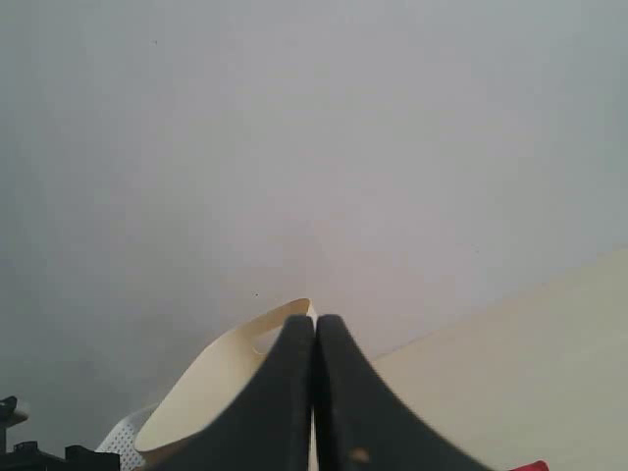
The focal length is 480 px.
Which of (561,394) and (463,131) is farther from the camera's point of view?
(463,131)

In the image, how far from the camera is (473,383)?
1.735ft

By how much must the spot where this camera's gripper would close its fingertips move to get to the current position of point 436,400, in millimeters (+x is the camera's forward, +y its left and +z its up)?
(413, -136, -170)

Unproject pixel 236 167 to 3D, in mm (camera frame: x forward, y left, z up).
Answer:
(644, 101, 66)

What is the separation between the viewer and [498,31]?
568 millimetres

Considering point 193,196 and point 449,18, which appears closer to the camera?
point 449,18

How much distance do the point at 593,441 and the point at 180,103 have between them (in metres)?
0.567

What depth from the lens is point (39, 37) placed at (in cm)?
62.8

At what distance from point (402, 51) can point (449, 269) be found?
0.287 metres

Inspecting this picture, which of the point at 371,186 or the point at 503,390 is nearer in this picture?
the point at 503,390

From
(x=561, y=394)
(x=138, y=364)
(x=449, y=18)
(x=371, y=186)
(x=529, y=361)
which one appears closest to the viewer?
(x=561, y=394)

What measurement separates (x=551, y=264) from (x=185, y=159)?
50.0 cm

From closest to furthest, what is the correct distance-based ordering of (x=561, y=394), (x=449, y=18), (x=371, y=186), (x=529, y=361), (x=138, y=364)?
(x=561, y=394) < (x=529, y=361) < (x=449, y=18) < (x=371, y=186) < (x=138, y=364)

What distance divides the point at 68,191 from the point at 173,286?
0.195m

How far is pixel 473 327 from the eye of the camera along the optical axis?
0.633 meters

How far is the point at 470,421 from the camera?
0.478 metres

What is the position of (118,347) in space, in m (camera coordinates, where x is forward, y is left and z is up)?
(0.737, 0.293, -0.198)

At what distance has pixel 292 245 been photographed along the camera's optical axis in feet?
2.181

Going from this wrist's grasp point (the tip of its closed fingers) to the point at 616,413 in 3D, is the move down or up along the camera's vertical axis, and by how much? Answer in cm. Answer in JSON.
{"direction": "down", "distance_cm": 12.9}

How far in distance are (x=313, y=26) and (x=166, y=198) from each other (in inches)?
11.74

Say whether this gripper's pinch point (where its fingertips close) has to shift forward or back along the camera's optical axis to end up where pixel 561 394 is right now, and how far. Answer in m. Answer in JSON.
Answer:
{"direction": "forward", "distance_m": 0.329}

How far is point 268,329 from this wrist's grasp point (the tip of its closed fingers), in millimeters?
577

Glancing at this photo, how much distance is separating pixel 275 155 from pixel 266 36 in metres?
0.146

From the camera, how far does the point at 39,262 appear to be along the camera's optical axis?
713 mm

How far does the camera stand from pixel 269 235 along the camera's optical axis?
664mm

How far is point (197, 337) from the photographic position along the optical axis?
0.717 m

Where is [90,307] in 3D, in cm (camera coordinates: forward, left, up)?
(72.4, 32.9, -13.5)
